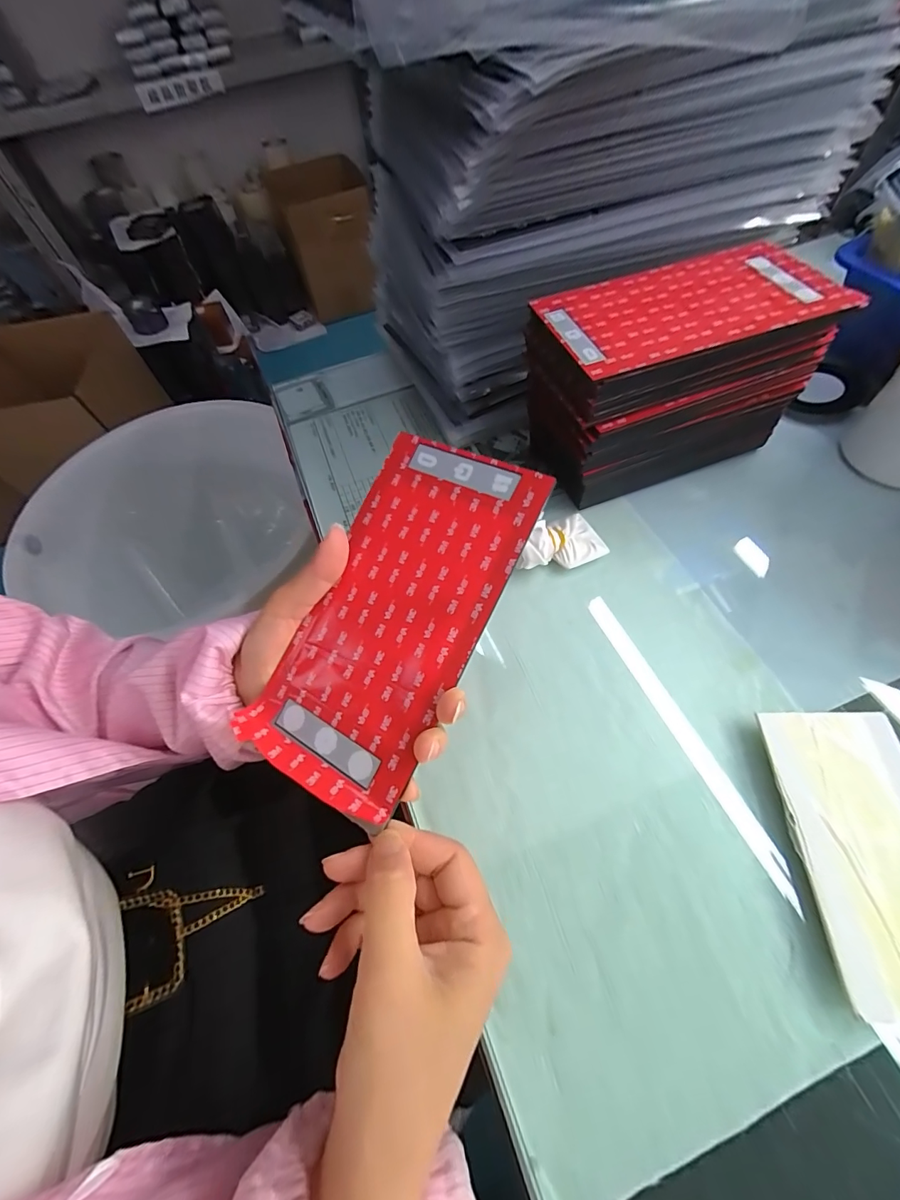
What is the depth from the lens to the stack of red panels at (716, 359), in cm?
36.2
